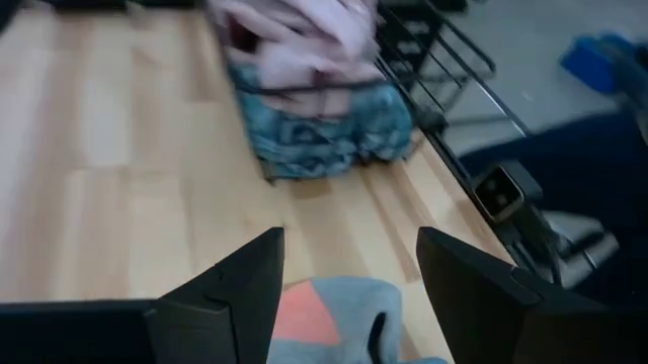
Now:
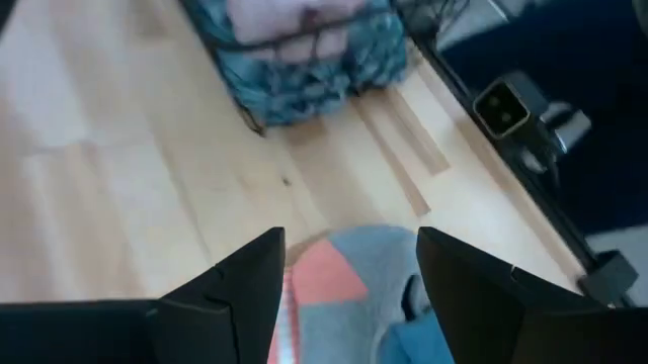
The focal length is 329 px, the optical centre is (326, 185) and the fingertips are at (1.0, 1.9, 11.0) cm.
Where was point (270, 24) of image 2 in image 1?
[286, 78]
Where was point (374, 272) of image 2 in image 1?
[348, 320]
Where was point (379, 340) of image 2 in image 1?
out of view
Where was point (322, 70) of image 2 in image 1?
[330, 131]
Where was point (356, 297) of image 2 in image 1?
[328, 342]
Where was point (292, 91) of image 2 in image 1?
[299, 145]
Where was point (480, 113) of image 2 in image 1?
[478, 196]
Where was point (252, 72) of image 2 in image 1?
[269, 123]
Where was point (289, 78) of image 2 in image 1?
[299, 133]
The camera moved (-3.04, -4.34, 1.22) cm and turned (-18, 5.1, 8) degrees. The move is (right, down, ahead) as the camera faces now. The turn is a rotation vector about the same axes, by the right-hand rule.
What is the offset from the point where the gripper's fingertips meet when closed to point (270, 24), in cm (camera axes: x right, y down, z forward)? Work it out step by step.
Match in image 1: (286, 78)
Lens distortion: small
Without the rotation = (286, 78) rotated by (18, -5.1, -8) degrees = (220, -47)
Shift in y = -47 - 24 = -71 px
Pixels from centre = -47 - 185 = -232 px
Depth = (focal length × move down - pixels from centre × move ahead) / shift = (329 × (-4.34) - (-232) × 1.22) / (-71) = (-1427.86 - (-283.04)) / (-71) = -1144.82 / (-71) = 16.1 cm
Right of the camera = (x - centre x) × depth / focal length = (270 - 326) × 16.1 / 329 = -2.7 cm
Down from the camera = (y - centre y) × depth / focal length = (24 - 185) × 16.1 / 329 = -7.9 cm
Offset = (right, down, depth) - fingertips = (-2.7, -7.9, 16.1) - (1.0, 1.9, 11.0) = (-3.7, -9.8, 5.1) cm
Between the fingers? no
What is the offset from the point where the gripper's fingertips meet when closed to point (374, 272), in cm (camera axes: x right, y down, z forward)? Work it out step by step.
Match in image 1: (348, 320)
Lens distortion: small
Without the rotation = (348, 320) rotated by (18, -5.1, -8) degrees = (328, 208)
Shift in y = 208 - 272 = -64 px
Pixels from centre = 208 - 185 = 23 px
Depth = (focal length × move down - pixels from centre × move ahead) / shift = (329 × (-4.34) - 23 × 1.22) / (-64) = (-1427.86 - 28.06) / (-64) = -1455.92 / (-64) = 22.7 cm
Right of the camera = (x - centre x) × depth / focal length = (374 - 326) × 22.7 / 329 = 3.3 cm
Down from the camera = (y - centre y) × depth / focal length = (272 - 185) × 22.7 / 329 = 6.0 cm
Offset = (right, down, depth) - fingertips = (3.3, 6.0, 22.7) - (1.0, 1.9, 11.0) = (2.3, 4.1, 11.7) cm
Between the fingers? no
